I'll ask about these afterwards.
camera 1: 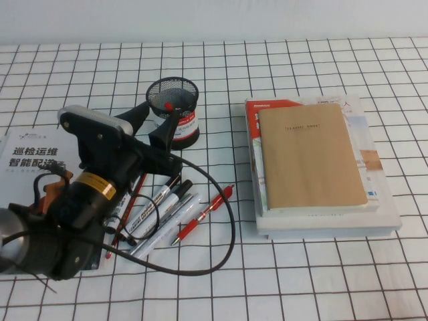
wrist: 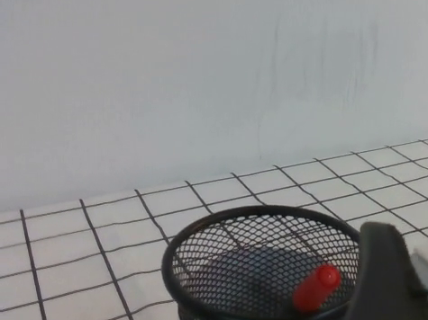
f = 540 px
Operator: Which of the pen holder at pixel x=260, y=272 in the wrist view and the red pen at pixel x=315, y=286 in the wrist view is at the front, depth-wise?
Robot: red pen
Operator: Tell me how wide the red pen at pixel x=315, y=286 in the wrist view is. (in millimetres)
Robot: 11
